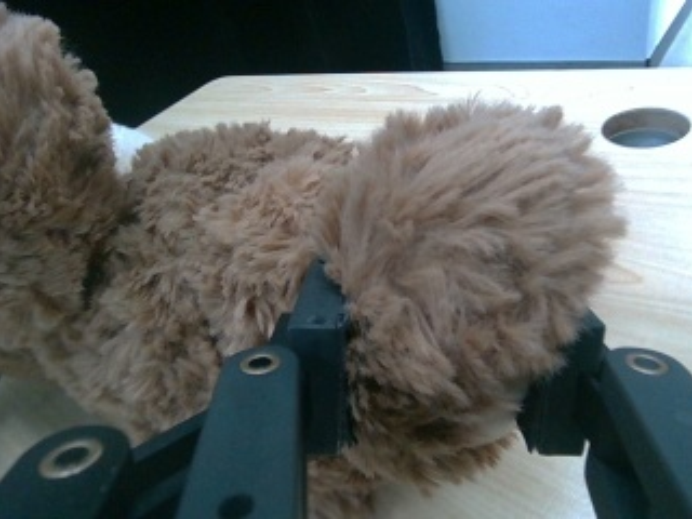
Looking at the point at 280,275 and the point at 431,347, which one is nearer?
the point at 431,347

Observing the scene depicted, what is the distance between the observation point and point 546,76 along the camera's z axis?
0.371 meters

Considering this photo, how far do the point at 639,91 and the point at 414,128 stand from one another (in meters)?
0.310

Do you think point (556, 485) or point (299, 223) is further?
point (556, 485)

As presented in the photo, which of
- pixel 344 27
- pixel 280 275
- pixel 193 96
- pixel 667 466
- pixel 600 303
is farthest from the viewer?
pixel 344 27

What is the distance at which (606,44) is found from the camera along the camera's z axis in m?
1.520

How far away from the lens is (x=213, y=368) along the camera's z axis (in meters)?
0.117

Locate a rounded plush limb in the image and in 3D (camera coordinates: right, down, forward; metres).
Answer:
(468,249), at (0.020, -0.002, 0.076)

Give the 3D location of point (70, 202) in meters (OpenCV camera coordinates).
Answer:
(-0.072, -0.015, 0.128)

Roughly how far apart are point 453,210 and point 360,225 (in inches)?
0.65

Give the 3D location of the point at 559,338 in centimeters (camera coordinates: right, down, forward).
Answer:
(3.4, 1.3, 7.2)

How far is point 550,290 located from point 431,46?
182.9 cm

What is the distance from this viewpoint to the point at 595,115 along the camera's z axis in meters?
0.308

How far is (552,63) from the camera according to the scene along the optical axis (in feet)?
5.486

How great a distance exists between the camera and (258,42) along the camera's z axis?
4.608 feet

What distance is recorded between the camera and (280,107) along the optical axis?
501 mm

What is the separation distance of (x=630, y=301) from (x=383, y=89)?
32.5cm

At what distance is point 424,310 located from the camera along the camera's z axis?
0.077m
